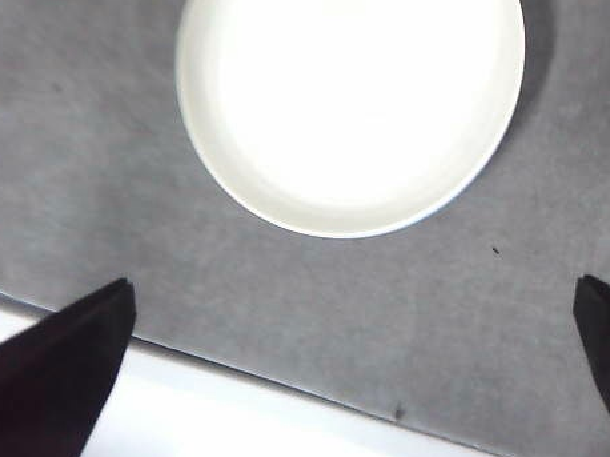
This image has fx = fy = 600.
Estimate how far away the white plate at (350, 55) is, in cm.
36.9
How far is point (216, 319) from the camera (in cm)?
38.3
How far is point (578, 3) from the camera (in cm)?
33.0
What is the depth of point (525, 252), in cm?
33.2
